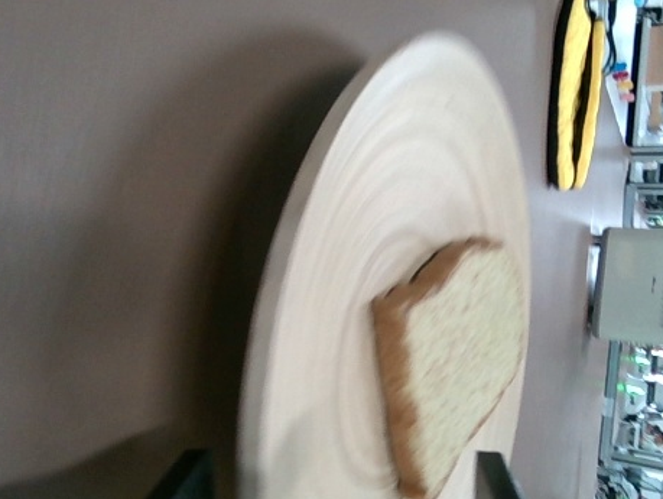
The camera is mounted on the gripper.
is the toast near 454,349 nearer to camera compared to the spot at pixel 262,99 no
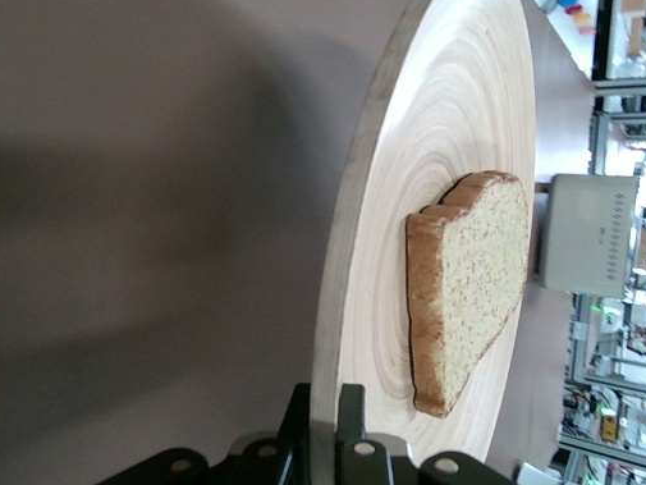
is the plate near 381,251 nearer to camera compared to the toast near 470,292 yes
